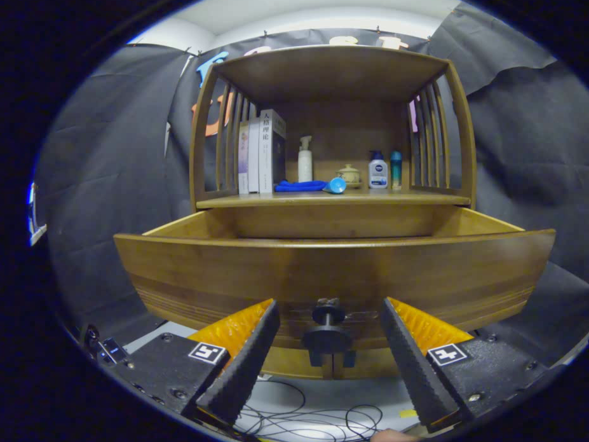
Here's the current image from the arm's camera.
<question>distance camera the pulled-out drawer at x=336, y=270</question>
<answer>0.13 m</answer>
<question>Quick one: the point at x=298, y=75 or the point at x=476, y=123, which is farther out from the camera?</question>
<answer>the point at x=476, y=123</answer>
<question>Which of the point at x=350, y=291 and the point at x=307, y=184 is at the front, depth-wise?</question>
<answer>the point at x=350, y=291</answer>
<question>Find the depth of the point at x=290, y=196.</question>
<answer>0.37 m</answer>
<question>the depth at the point at x=177, y=241?</question>
<answer>0.15 m</answer>
<question>Work out how far the point at x=319, y=138 is from the camera's viewpoint.</question>
<answer>0.63 m</answer>
